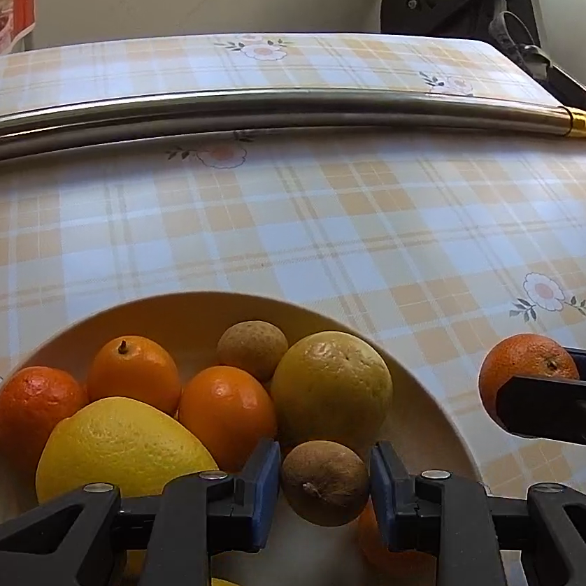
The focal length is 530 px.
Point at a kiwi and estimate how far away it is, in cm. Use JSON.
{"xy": [325, 482], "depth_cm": 12.9}
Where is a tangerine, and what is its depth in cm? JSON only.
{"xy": [135, 368], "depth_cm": 17.4}
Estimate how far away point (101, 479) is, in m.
0.13
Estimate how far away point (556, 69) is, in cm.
85.8
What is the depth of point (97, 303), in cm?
23.1
